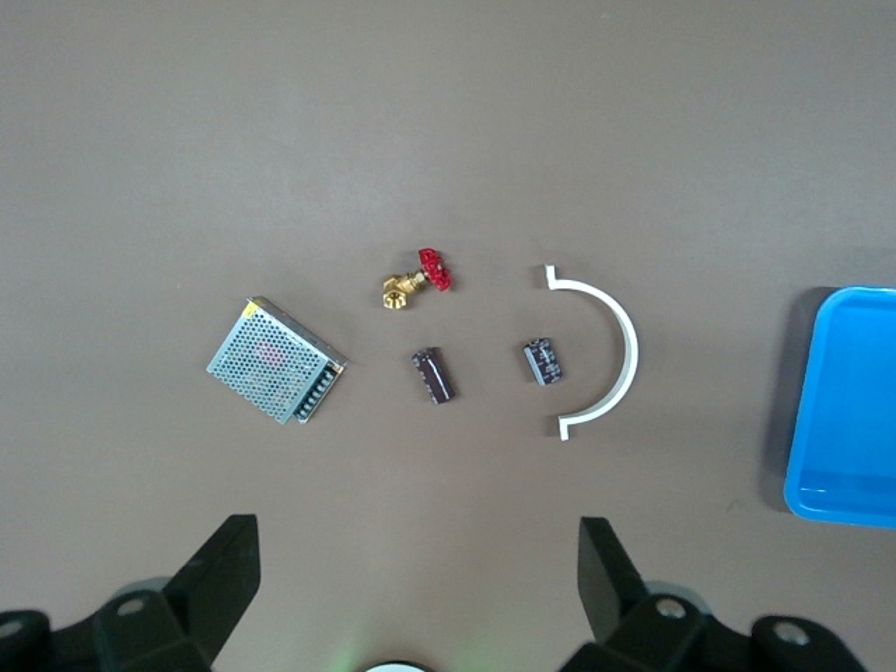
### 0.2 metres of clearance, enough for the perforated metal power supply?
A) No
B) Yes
B) Yes

